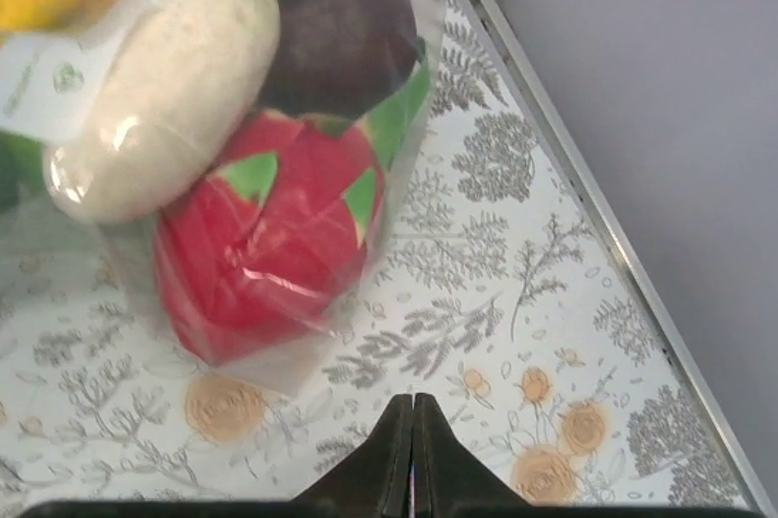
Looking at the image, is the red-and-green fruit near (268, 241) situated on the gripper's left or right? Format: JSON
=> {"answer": "left"}
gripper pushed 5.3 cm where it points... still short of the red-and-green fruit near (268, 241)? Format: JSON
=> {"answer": true}
